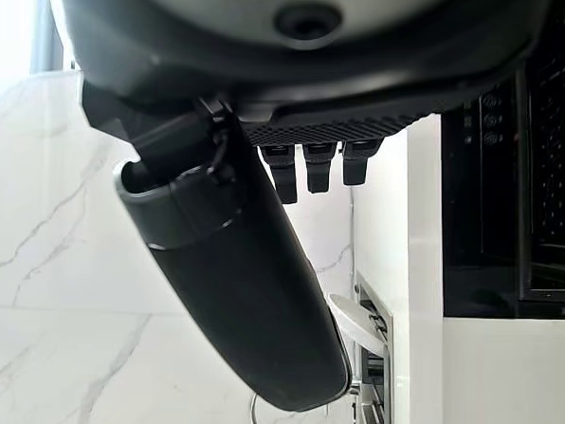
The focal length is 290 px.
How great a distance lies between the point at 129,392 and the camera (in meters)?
0.864

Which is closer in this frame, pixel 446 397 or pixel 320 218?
pixel 446 397

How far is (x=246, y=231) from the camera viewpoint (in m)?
0.062

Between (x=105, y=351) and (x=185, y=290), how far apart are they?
1.044 m

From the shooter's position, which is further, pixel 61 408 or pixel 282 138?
pixel 61 408

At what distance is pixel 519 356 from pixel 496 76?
428mm

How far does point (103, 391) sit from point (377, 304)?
2.979 feet

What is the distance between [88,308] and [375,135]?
1060mm

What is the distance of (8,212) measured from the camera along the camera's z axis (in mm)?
889

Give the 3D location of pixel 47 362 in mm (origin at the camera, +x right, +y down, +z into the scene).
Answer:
(-735, 472, 876)

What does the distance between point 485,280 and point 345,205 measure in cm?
51.6

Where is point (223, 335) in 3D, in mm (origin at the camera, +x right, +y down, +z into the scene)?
(-15, 31, 71)

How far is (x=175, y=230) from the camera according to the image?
5.8cm

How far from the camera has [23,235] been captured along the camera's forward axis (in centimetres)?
88.6

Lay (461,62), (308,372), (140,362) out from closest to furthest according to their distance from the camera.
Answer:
(461,62)
(308,372)
(140,362)

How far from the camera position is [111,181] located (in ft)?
2.899

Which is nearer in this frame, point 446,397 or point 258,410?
point 446,397

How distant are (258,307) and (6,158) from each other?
1.216 meters

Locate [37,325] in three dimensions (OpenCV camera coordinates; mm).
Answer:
(-768, 357, 879)

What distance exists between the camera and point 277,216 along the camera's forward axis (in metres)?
0.068

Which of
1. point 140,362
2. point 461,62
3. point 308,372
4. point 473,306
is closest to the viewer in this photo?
point 461,62

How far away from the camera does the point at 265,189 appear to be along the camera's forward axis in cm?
6.6

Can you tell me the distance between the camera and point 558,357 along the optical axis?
338mm
